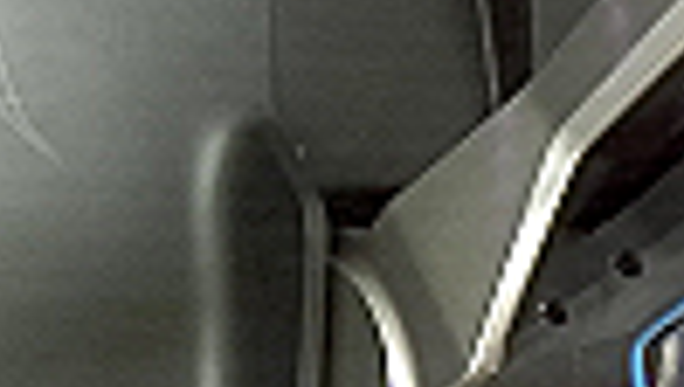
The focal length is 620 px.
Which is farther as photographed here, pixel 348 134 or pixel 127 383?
pixel 348 134

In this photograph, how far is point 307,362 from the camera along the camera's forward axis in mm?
263

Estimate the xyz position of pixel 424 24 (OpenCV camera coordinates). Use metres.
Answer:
(0.053, -0.108, 0.395)

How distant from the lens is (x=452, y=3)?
0.410 meters

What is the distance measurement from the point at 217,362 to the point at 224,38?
147mm

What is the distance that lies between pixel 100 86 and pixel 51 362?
0.112m

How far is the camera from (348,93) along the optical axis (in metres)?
0.359

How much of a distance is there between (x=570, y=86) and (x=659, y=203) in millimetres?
48

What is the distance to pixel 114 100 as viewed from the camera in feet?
0.852

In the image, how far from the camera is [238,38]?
0.953 feet

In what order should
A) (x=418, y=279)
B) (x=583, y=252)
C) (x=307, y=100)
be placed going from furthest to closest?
1. (x=307, y=100)
2. (x=418, y=279)
3. (x=583, y=252)

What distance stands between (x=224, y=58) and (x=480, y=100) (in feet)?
0.634

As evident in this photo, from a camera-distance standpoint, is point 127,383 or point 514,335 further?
point 127,383

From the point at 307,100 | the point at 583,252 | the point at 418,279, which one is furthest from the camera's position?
the point at 307,100

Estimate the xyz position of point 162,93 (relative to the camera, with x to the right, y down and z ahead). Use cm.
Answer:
(-7.8, -4.4, 27.1)

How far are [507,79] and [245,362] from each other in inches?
10.06

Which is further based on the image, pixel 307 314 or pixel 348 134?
pixel 348 134

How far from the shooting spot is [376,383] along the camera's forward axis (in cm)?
24.4

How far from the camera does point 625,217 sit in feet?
0.622

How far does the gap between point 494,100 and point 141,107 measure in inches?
9.53

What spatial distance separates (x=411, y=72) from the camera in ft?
1.261

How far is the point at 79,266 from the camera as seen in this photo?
9.85 inches

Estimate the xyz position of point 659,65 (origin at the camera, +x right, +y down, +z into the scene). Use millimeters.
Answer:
(95, -38, 181)
